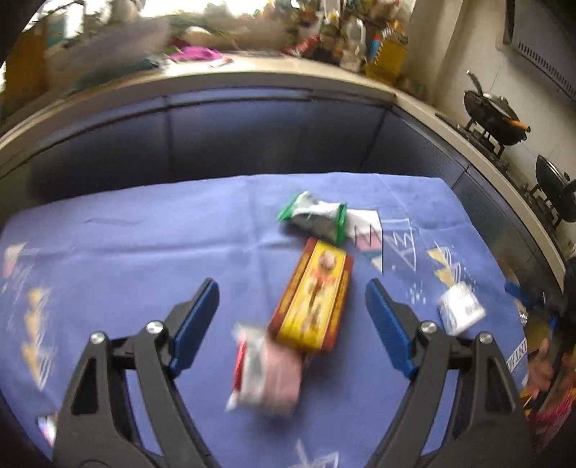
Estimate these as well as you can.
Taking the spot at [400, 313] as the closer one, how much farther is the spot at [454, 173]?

roughly 19.1 in

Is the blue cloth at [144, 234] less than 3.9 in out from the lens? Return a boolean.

false

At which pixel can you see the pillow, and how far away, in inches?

not in the image

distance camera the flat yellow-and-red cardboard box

roughly 7.6 in

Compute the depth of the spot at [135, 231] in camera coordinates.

roughly 9.1 in

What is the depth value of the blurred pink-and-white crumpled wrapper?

roughly 5.7 in

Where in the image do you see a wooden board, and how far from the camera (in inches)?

no wooden board visible

